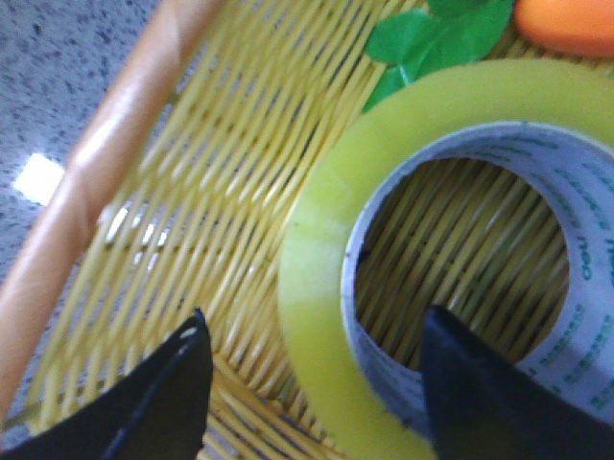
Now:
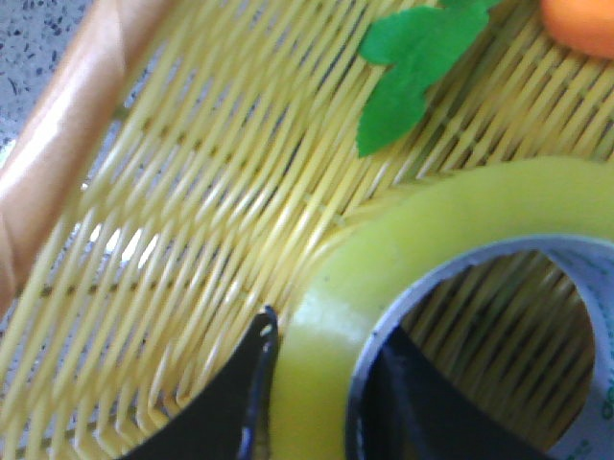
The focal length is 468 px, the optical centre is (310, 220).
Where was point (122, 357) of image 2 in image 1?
[164, 313]
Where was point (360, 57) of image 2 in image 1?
[365, 56]
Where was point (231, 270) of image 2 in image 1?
[256, 242]
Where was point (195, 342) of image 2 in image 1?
[224, 305]
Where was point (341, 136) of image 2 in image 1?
[349, 125]
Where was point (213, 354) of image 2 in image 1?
[240, 317]
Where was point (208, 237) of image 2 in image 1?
[237, 210]
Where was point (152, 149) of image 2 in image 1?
[195, 129]
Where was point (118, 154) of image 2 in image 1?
[170, 132]
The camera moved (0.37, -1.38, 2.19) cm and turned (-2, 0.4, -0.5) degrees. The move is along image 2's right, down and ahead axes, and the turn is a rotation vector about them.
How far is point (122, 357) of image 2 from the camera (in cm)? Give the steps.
Match in image 1: (164, 313)
Lens distortion: small
With the camera's turn undone = (164, 313) rotated by (2, -0.4, 0.5) degrees = (161, 295)
Shift in y = 295 − 357 = -62 px
Pixels from centre = 295 − 220 = 75 px
Depth = (focal length × move down − pixels from centre × move ahead) / shift = (468 × (-1.38) − 75 × 2.19) / (-62) = (-645.84 − 164.25) / (-62) = -810.09 / (-62) = 13.1 cm
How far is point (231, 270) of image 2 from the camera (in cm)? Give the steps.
Match in image 1: (256, 242)
Lens distortion: small
With the camera's turn undone = (256, 242) rotated by (2, -0.4, 0.5) degrees = (253, 225)
Shift in y = 225 − 270 = -45 px
Pixels from centre = 225 − 220 = 5 px
Depth = (focal length × move down − pixels from centre × move ahead) / shift = (468 × (-1.38) − 5 × 2.19) / (-45) = (-645.84 − 10.95) / (-45) = -656.79 / (-45) = 14.6 cm
